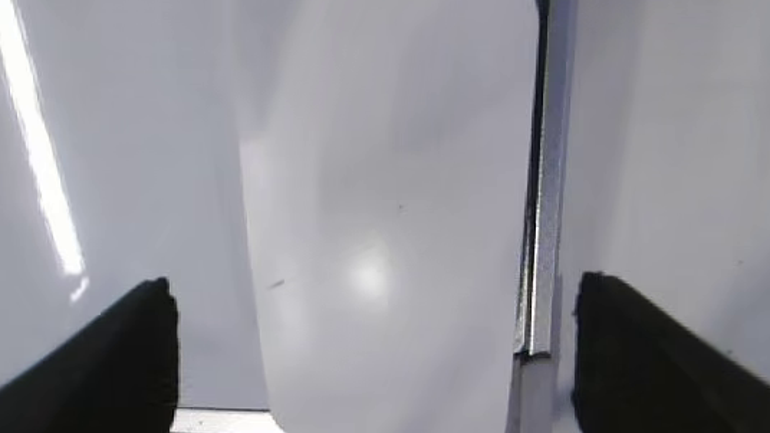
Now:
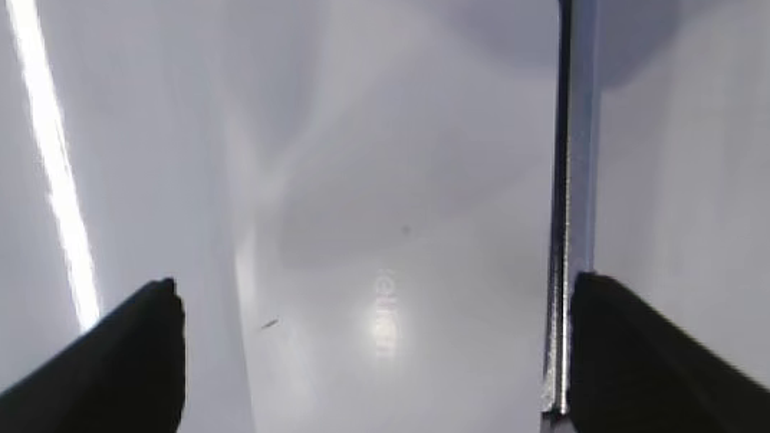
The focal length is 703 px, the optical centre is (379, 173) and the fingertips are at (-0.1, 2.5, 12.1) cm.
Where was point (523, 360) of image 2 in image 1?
[498, 311]
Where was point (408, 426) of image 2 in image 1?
[395, 367]
